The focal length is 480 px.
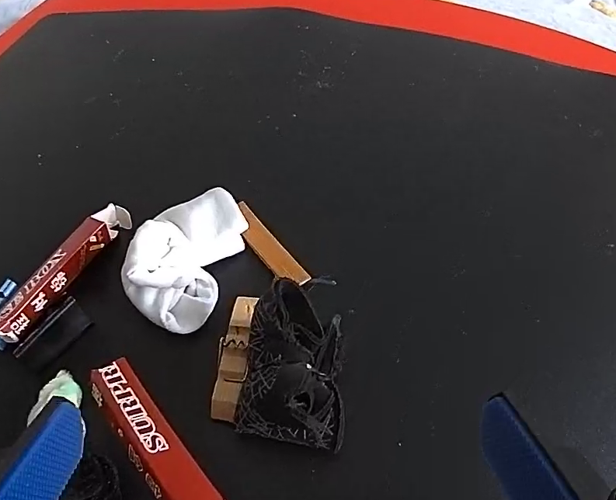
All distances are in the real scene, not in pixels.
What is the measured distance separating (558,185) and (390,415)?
0.178 metres

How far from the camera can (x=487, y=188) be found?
0.861 feet

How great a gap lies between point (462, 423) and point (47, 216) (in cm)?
25.0

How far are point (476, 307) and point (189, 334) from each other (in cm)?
13.5

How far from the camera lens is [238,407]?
6.89 inches

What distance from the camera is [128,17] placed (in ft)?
1.326

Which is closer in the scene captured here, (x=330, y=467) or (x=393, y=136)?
(x=330, y=467)

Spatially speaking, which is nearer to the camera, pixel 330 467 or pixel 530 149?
pixel 330 467

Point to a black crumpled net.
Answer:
(299,377)

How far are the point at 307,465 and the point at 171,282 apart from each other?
9.3 cm

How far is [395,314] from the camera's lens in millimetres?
216

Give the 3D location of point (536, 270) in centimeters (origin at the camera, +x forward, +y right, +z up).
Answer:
(22.9, 11.9, -1.0)

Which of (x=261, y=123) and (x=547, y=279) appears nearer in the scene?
(x=547, y=279)

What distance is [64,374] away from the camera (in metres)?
0.188

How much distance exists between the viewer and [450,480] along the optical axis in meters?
0.171

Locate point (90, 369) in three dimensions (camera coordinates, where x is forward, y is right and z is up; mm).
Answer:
(200, -100, -55)

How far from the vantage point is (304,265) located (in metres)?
0.232

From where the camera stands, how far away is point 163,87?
0.326 m
